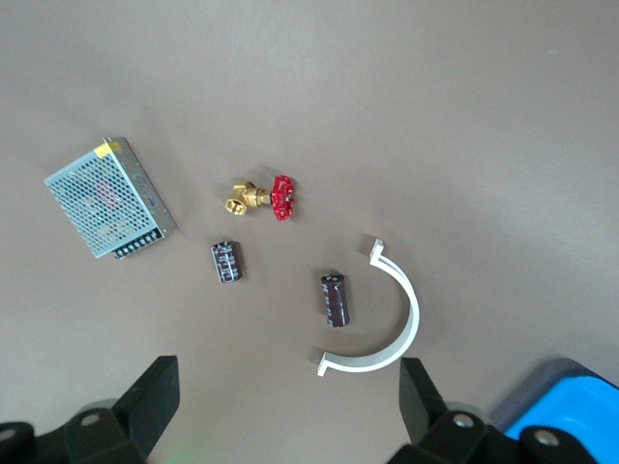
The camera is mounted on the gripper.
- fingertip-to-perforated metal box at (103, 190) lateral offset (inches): 9.3 to the left
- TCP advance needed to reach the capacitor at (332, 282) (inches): 11.5
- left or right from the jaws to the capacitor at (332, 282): right
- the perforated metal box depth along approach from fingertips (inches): 11.1
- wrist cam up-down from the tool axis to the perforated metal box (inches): 3.6 up
